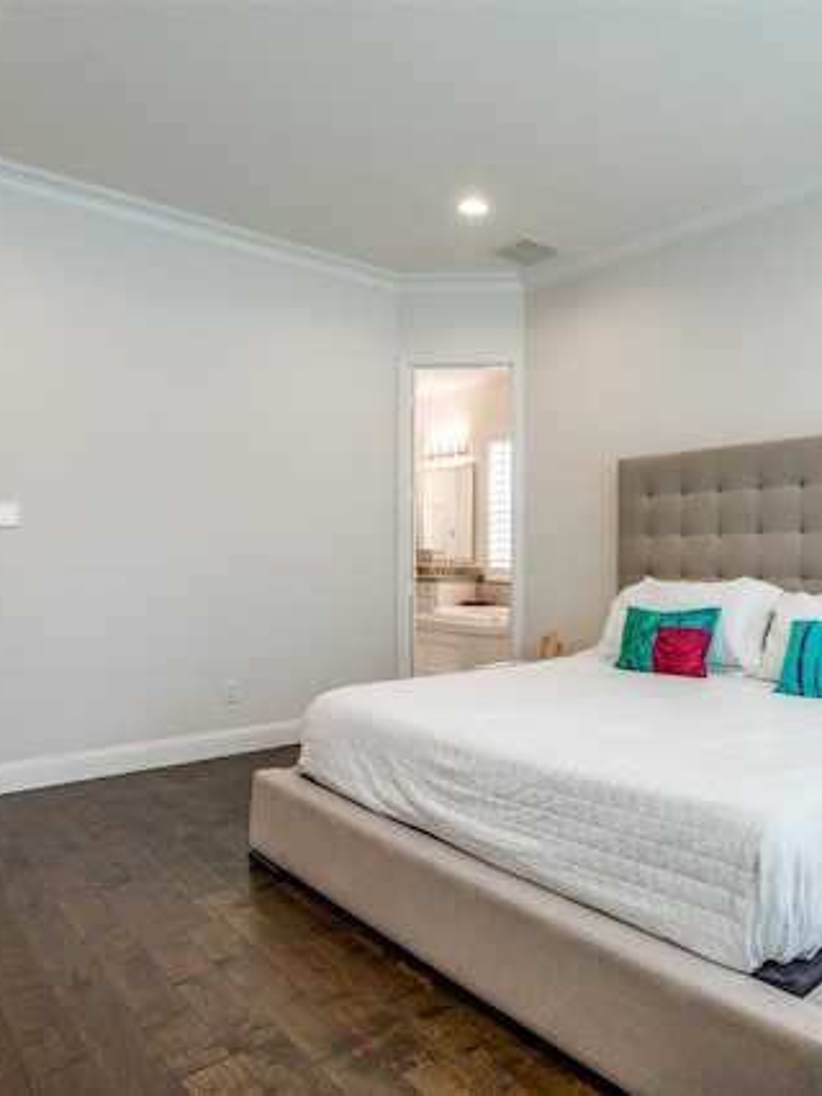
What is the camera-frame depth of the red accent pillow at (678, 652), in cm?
315.8
